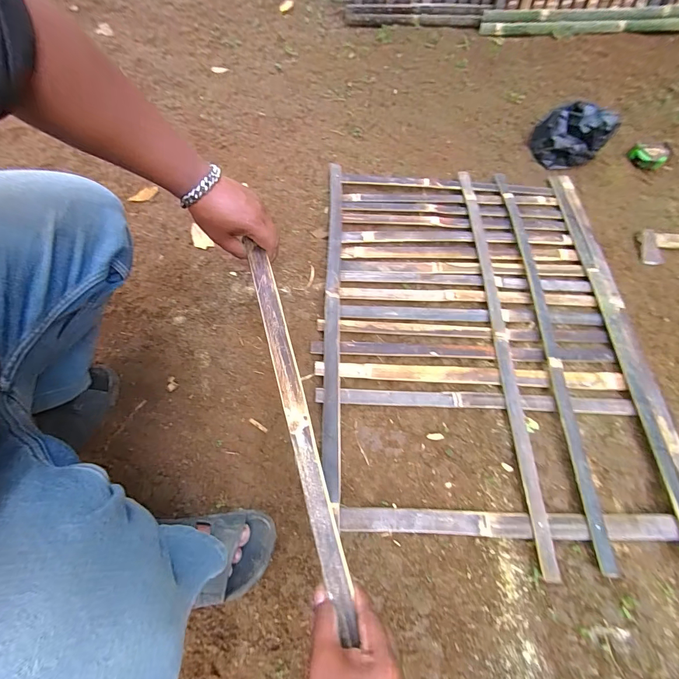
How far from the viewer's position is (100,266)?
18.39 inches

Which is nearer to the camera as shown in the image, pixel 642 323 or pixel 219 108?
pixel 642 323

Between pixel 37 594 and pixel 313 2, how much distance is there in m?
1.943

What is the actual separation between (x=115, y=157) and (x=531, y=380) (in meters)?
0.744

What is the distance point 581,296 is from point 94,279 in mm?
936

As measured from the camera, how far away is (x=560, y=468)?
0.597 meters

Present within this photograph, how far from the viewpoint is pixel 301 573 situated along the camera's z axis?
1.702 ft

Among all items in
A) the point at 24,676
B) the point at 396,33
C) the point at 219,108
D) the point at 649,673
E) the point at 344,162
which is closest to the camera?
the point at 24,676

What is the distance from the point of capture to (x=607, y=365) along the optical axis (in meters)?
0.677

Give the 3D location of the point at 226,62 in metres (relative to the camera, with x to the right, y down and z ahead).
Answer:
(-0.400, -0.975, 1.155)

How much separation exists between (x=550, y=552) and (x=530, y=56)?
1541 mm

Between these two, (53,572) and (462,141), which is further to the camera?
(462,141)

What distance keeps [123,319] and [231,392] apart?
0.309m

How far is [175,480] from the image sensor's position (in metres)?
0.572

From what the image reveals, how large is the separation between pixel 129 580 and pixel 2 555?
6.0 cm

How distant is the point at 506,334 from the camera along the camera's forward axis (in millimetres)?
692

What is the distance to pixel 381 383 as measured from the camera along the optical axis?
0.647 meters

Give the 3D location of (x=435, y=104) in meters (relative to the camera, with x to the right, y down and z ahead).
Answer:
(0.306, -0.750, 1.046)

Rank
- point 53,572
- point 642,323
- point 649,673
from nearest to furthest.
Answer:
point 53,572 < point 649,673 < point 642,323

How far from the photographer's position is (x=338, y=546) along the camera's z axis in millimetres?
348

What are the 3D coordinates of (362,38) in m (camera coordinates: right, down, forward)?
(0.086, -1.127, 1.227)

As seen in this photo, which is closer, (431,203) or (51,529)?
(51,529)

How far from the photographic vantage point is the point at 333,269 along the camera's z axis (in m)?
0.735
